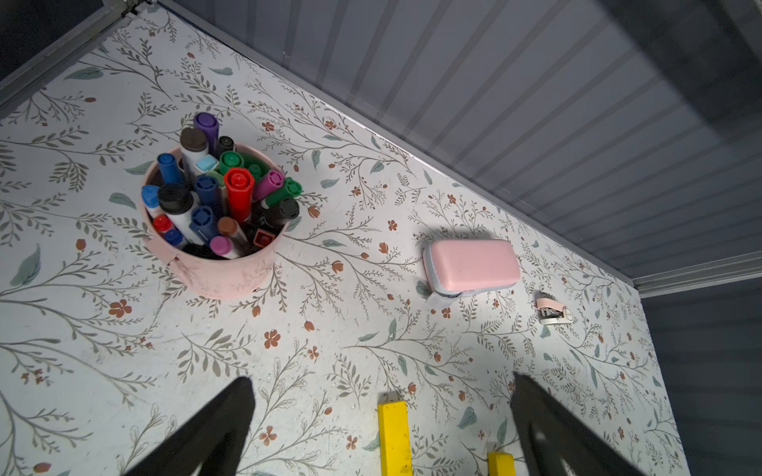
[INFO] the long yellow block at (393, 412) approach depth from the fingertips (inches): 4.4
[INFO] the pink bucket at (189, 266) approach depth from the fingertips (inches): 3.6
[INFO] claw alignment to the long yellow block at (393, 412) (inches): right 0.5, down 7.7
